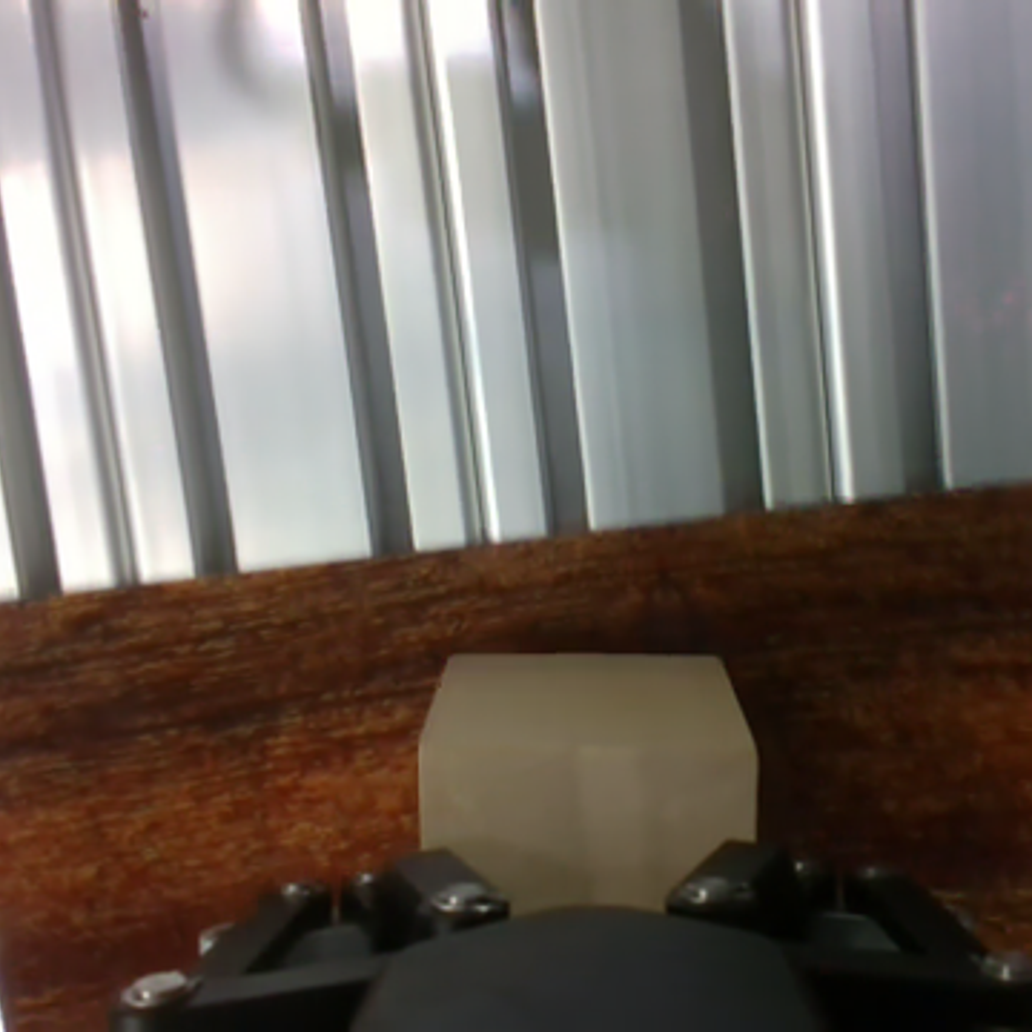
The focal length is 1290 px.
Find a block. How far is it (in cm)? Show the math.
Location: (586, 749)
Endpoints: (419, 787), (754, 778)
Span in the image = sqrt((754 - 419)^2 + (787 - 778)^2) = 335 px
Real span: about 5.0 cm
Depth = focal length * real span / span in the image = 1290 * 5.0 / 335 = 19.3 cm
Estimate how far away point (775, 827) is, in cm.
29.6
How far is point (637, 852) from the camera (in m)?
0.194
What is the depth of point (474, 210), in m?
0.283
